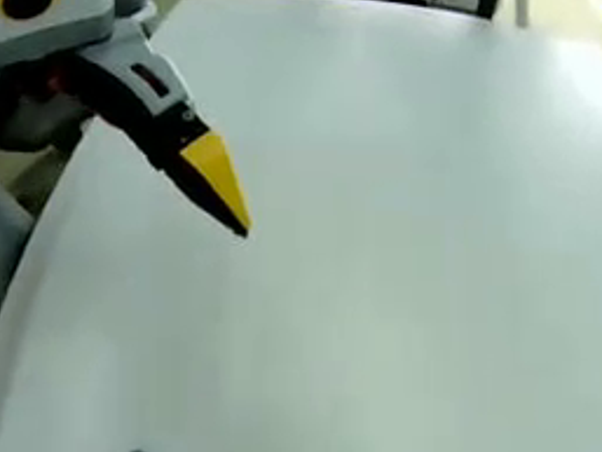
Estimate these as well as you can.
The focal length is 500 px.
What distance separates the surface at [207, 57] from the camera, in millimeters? 542 mm
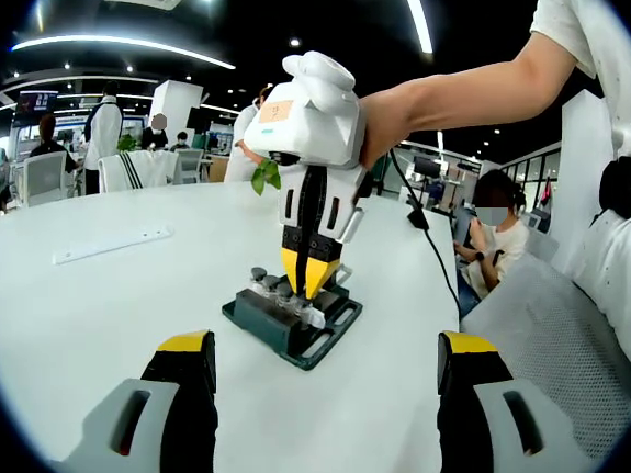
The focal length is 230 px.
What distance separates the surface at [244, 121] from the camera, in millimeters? 1360 mm
